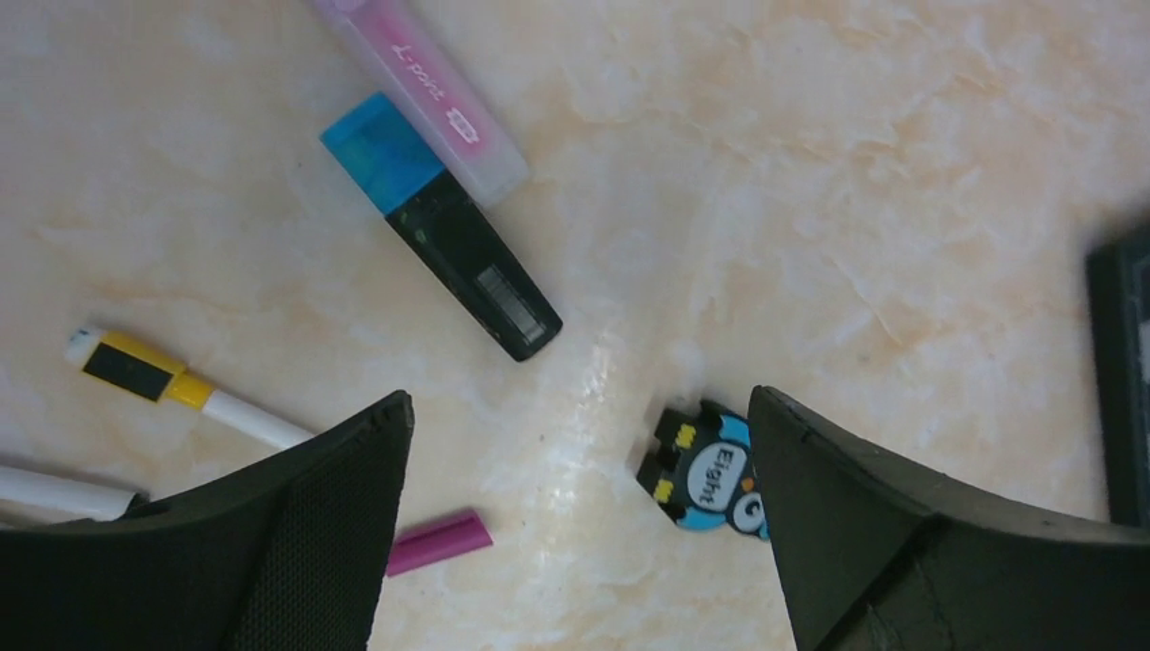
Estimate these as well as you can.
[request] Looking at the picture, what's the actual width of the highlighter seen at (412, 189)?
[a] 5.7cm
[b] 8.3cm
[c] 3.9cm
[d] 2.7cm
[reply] d
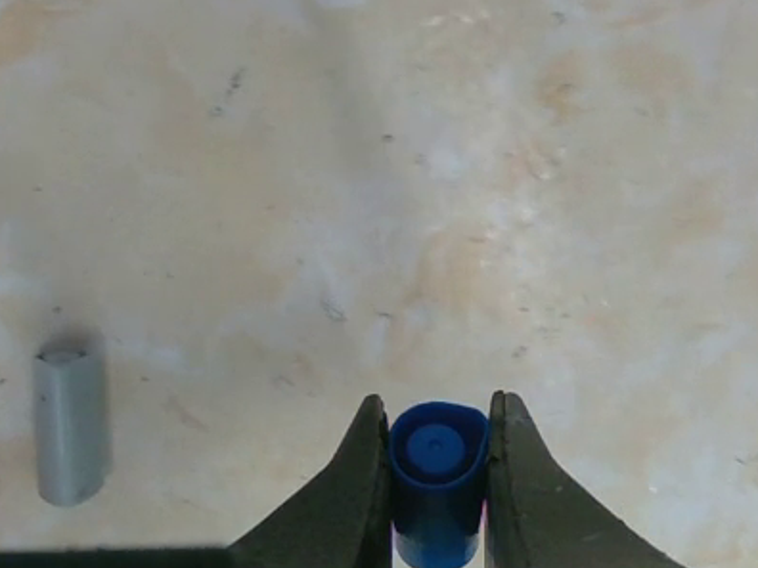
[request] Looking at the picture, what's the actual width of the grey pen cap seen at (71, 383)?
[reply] 1.4cm.
